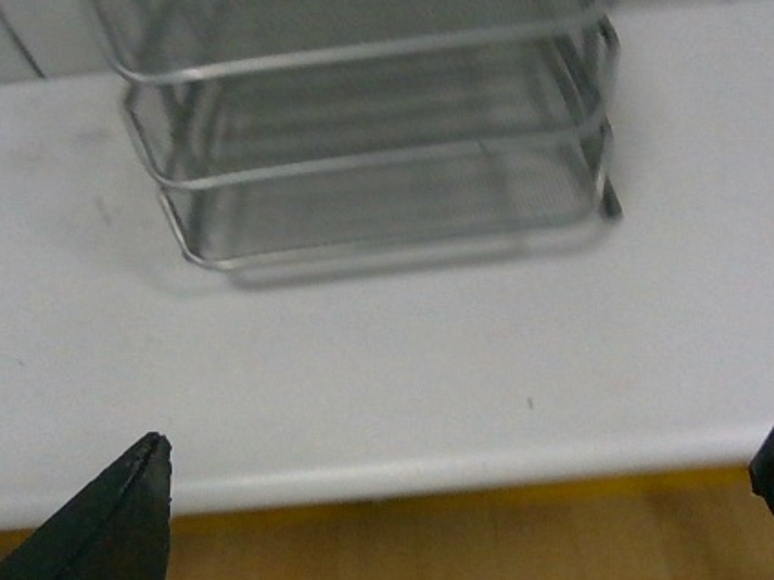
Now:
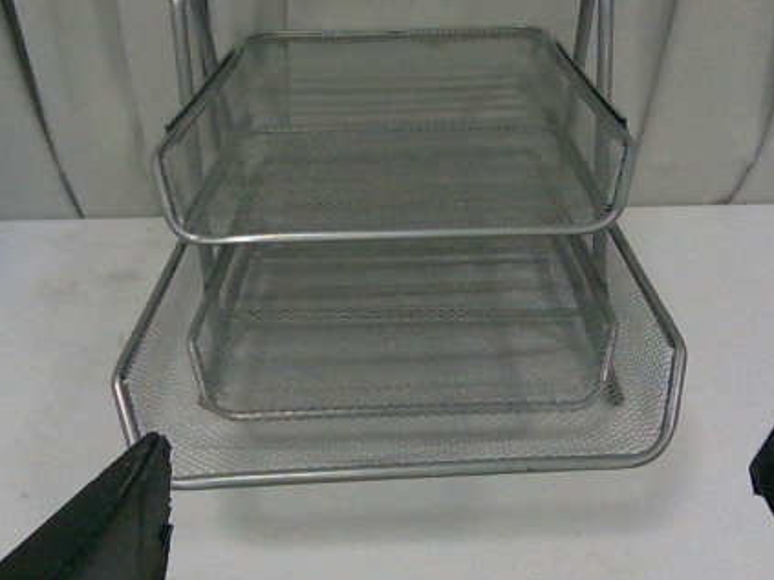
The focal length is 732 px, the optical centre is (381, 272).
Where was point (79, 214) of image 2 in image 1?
[39, 75]
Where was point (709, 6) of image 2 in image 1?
out of view
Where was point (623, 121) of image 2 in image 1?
out of view
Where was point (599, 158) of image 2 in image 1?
out of view
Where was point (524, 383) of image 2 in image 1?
[518, 205]
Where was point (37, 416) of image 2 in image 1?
[23, 285]
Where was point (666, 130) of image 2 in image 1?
out of view
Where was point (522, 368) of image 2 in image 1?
[515, 190]
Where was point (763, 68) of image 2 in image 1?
out of view
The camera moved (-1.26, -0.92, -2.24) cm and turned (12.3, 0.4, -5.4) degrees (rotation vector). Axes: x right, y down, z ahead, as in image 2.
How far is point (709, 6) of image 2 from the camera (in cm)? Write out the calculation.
Match in image 1: out of view, so can't triangulate
Depth ≈ 63.1 cm
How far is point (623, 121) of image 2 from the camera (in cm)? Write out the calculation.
Match in image 1: out of view, so can't triangulate
Depth ≈ 41.3 cm
